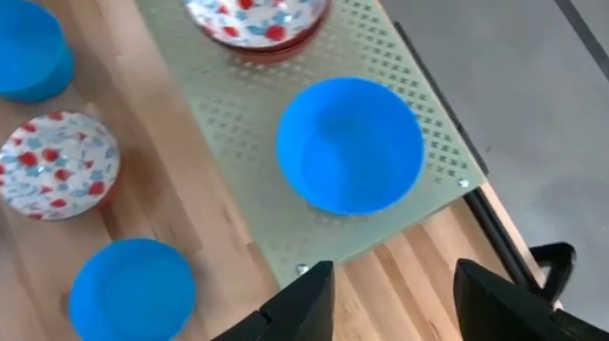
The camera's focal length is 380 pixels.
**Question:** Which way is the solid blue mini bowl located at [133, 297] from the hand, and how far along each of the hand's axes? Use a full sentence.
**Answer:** Measured from the fingertips in the gripper frame, the solid blue mini bowl located at [133, 297] lies 26.6 centimeters to the left, 18.3 centimeters down and 26.3 centimeters forward.

